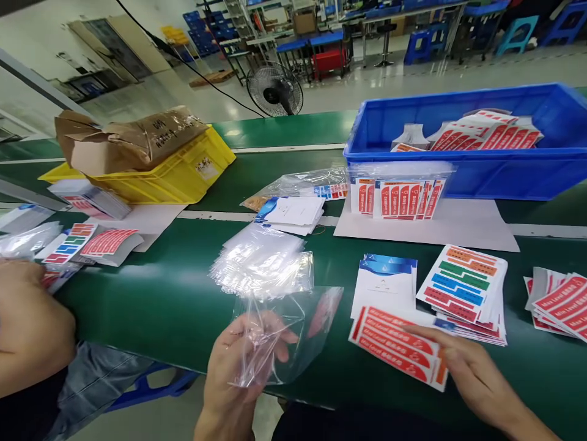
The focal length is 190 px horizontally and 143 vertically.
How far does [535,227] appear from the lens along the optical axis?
31.8cm

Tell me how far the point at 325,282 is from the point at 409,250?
0.203 meters

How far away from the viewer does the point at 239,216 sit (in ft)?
2.024

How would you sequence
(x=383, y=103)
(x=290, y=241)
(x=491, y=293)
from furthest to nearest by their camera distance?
1. (x=383, y=103)
2. (x=290, y=241)
3. (x=491, y=293)

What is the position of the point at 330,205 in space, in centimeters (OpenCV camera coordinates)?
(10.5, -5.7, 52.7)

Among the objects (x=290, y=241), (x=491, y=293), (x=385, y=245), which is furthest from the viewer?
(x=290, y=241)

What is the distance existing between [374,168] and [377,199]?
0.276 feet

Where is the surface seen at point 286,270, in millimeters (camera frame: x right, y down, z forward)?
(-12, 146, 427)

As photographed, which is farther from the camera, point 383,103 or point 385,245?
point 383,103

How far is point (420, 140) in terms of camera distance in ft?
1.604

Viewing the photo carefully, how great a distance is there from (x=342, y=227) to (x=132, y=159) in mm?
588

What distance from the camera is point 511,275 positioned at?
282 millimetres

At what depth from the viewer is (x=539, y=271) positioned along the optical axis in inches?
10.04

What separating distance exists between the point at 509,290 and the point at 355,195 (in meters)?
0.373

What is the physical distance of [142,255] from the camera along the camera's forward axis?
2.103 ft

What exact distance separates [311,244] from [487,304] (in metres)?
0.338

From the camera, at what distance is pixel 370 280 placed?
0.342 m

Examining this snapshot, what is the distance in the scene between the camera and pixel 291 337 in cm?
20.2

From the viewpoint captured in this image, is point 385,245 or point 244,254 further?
point 244,254

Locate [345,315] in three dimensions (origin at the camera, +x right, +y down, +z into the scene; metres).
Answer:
(0.092, 0.221, 0.322)

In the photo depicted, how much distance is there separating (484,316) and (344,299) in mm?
212

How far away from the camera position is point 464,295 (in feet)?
0.819
